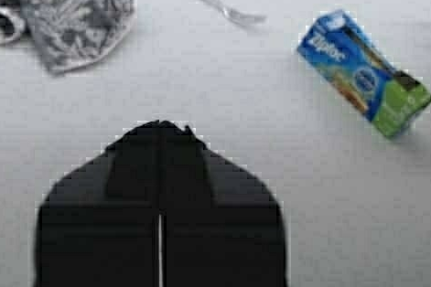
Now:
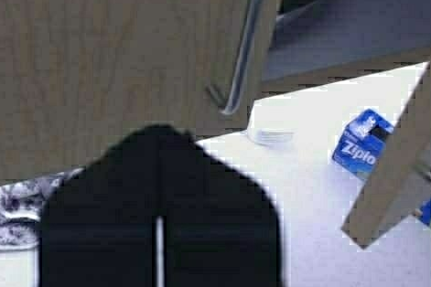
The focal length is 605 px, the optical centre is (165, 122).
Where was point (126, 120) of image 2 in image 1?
out of view
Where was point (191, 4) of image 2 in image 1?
out of view
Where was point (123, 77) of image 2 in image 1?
out of view
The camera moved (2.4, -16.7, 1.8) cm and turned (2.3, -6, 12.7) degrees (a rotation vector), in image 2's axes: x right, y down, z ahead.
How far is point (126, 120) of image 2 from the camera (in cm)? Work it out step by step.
In image 1: out of view, so can't triangulate
Depth by eye: about 36.3 cm
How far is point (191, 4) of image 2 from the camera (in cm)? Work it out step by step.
In image 1: out of view, so can't triangulate
Depth by eye: about 31.4 cm
